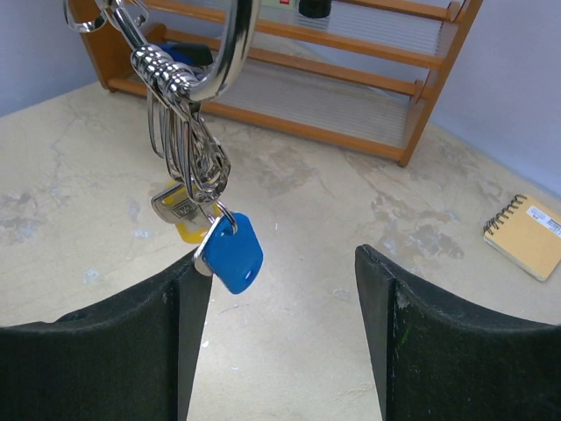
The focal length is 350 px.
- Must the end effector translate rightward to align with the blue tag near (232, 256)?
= no
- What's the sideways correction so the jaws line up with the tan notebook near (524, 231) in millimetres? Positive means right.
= +297
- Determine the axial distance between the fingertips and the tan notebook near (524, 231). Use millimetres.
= 167
